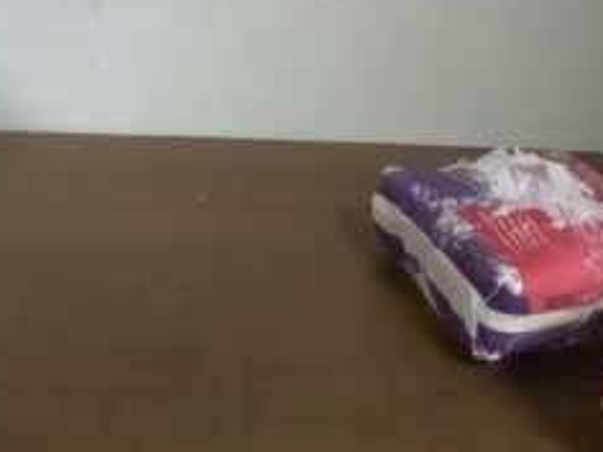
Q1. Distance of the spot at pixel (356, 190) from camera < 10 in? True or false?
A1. false

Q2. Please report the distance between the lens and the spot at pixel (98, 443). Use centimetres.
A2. Roughly 34.2 cm.

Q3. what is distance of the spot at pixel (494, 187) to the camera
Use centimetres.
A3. The spot at pixel (494, 187) sits about 42.7 cm away.

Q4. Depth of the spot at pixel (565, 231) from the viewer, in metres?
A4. Approximately 0.394 m.

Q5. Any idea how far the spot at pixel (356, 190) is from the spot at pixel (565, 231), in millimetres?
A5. About 196 mm.

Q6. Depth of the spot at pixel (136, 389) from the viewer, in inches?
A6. 14.7 in.

